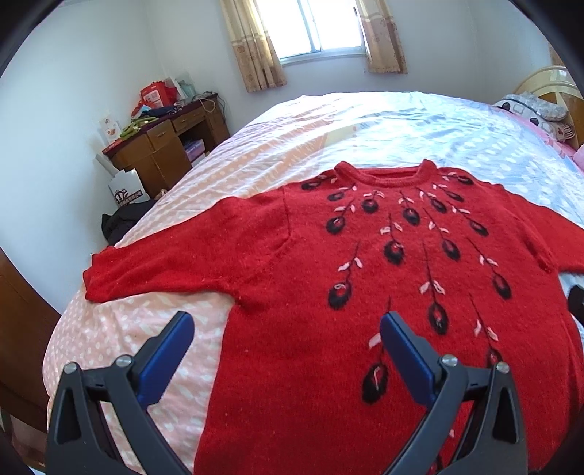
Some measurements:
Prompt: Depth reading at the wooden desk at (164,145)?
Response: 1.38 m.

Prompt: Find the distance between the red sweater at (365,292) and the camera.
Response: 0.18 m.

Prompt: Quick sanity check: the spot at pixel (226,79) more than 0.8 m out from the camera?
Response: Yes.

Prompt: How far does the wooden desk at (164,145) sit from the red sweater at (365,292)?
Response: 1.75 m.

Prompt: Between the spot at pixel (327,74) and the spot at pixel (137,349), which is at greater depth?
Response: The spot at pixel (327,74).

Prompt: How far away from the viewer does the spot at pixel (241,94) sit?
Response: 1.88 m.

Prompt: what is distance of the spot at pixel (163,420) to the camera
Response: 0.13 m.

